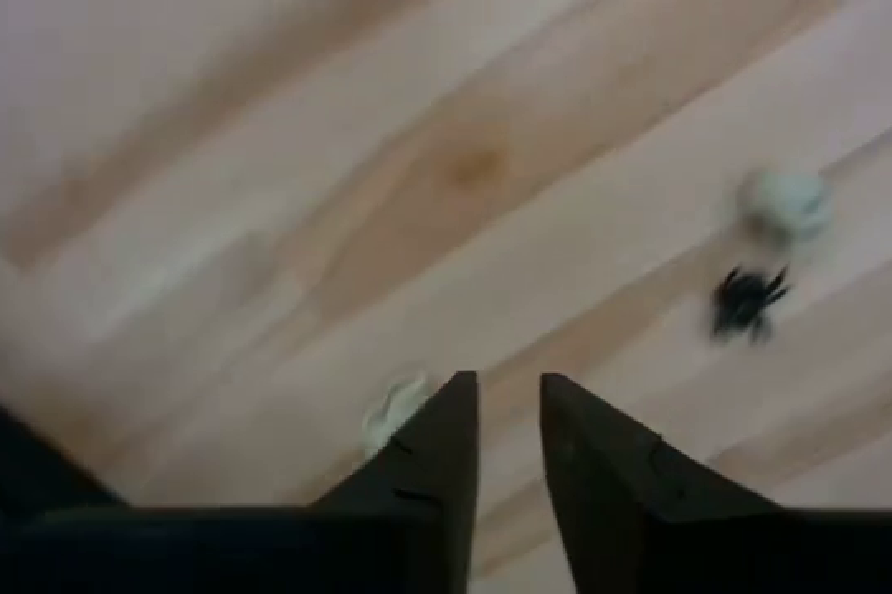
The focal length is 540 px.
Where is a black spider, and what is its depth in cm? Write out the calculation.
Pixel: (745, 301)
Edge pixels: (712, 301), (773, 304)
Apparent span = √((773 - 712)² + (304 - 301)²) = 61 px
Real span ≈ 2.3 cm
Depth = focal length × real span / apparent span = 540 × 2.3 / 61 = 20.4 cm
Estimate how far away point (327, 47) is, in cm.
15.0
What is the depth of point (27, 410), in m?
0.189
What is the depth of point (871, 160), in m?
0.175
